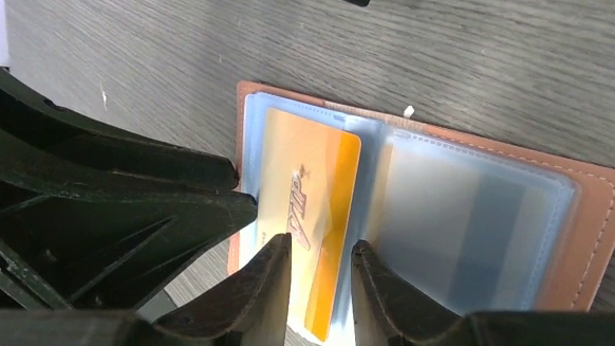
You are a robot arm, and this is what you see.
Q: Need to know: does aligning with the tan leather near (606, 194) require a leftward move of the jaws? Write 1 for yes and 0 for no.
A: 0
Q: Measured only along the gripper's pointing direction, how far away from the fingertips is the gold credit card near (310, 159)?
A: 1.2in.
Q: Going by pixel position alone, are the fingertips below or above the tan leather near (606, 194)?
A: Below.
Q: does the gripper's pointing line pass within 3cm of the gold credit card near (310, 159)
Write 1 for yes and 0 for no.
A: 1
